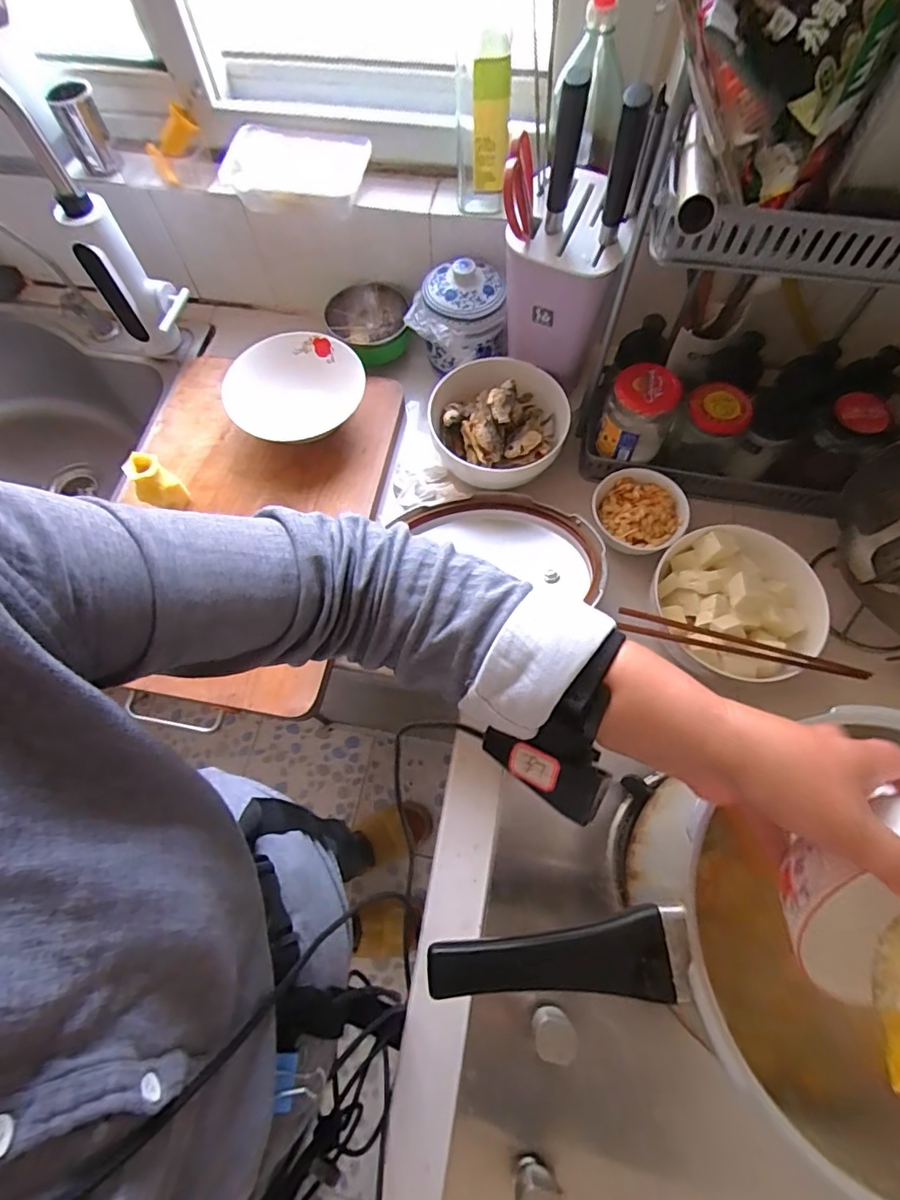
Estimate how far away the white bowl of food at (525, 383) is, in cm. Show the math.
Opposite edges: (427, 422), (570, 422)
Actual size ≈ 18.1 cm
Size in the image = 570 − 427 = 143 px
Focal length ≈ 540 px
Depth = focal length × actual size / size in the image = 540 × 18.1 / 143 = 68.3 cm
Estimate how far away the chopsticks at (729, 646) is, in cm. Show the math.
Opposite edges: (620, 621), (871, 678)
Actual size ≈ 25.9 cm
Size in the image = √((871 − 620)² + (678 − 621)²) = 257 px
Depth = focal length × actual size / size in the image = 540 × 25.9 / 257 = 54.4 cm
